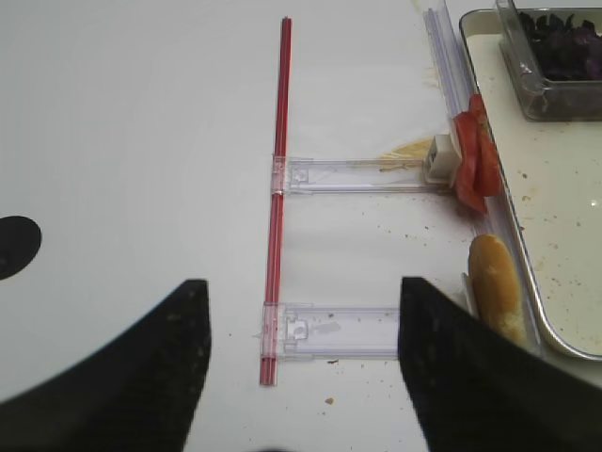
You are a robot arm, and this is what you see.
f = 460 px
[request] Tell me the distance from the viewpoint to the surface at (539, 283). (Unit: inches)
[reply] 13.6 in
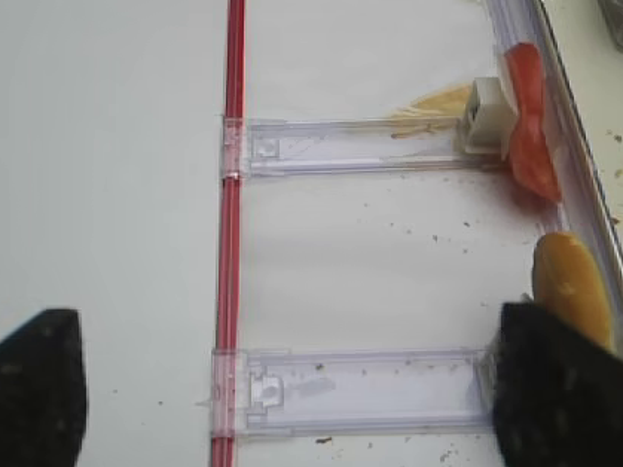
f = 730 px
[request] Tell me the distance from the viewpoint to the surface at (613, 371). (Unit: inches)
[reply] 3.7 in
